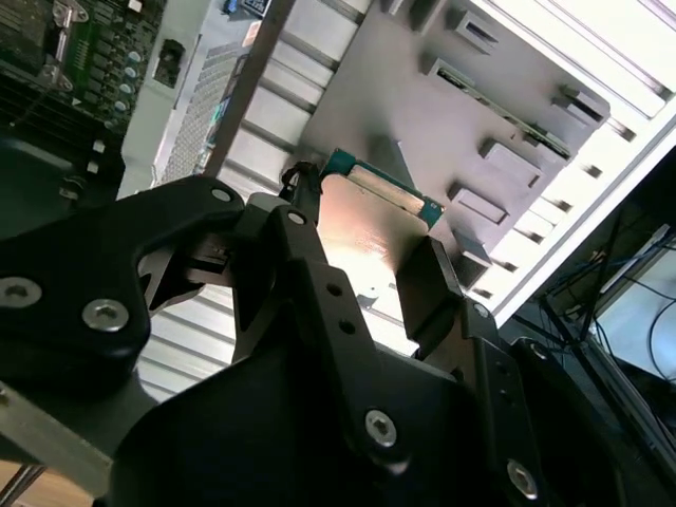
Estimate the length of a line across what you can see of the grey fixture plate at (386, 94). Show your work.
Physical size ≈ 21.2 cm
Opposite edges: (350, 47), (543, 187)
Size in the image = √((543 − 350)² + (187 − 47)²) = 238 px
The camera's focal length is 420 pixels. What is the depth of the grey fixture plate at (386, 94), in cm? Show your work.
Depth = focal length × physical size ÷ size in the image = 420 × 21.2 ÷ 238 = 37.4 cm
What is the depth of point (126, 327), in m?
0.07
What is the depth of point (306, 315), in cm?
8.3
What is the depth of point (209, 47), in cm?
20.0
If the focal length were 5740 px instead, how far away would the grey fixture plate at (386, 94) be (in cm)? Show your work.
Depth = focal length × physical size ÷ size in the image = 5740 × 21.2 ÷ 238 = 511.3 cm
